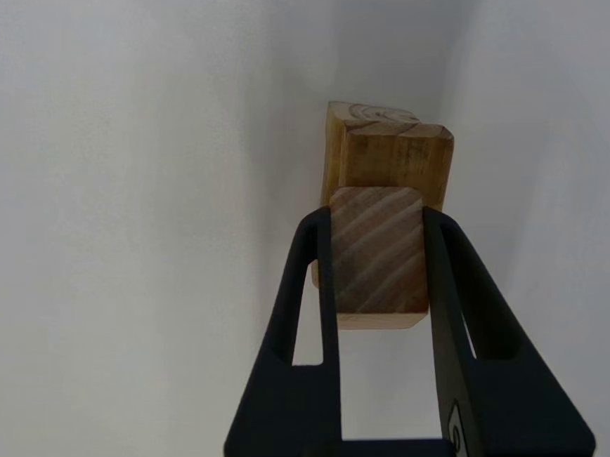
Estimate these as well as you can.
[request] Can you tell how far the darker rectangular block at (397,159) is from the camera? [cm]
[reply] About 11.6 cm from the camera.
[request] Farther one, the point at (485,394) or the triangular block at (377,265)?
[reply] The triangular block at (377,265).
[request] How much more depth does the point at (195,93) have than the point at (331,213)? [cm]
[reply] The point at (195,93) is farther by 3.9 cm.
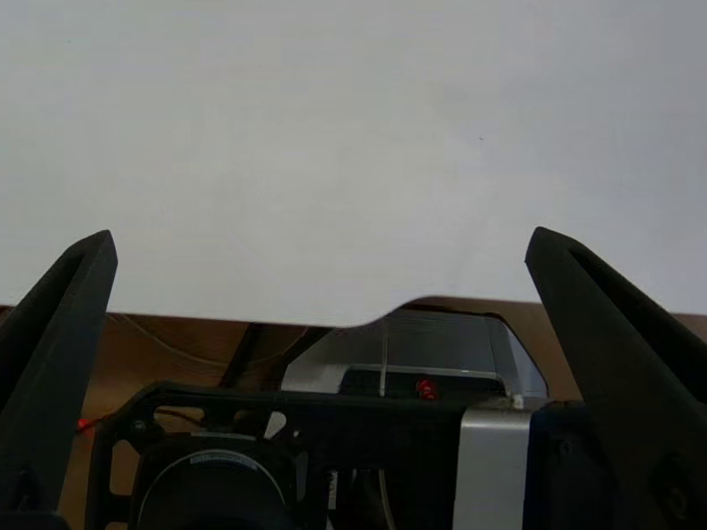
[request] Can you tell how far the point at (112,139) is from the camera? [cm]
[reply] About 32.3 cm from the camera.
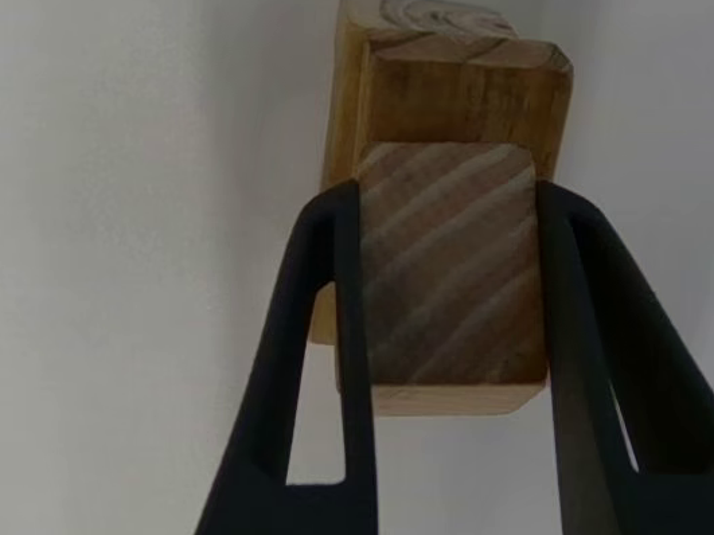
[request] Can you tell how far the triangular block at (451,262) is from the camera? [cm]
[reply] About 11.4 cm from the camera.
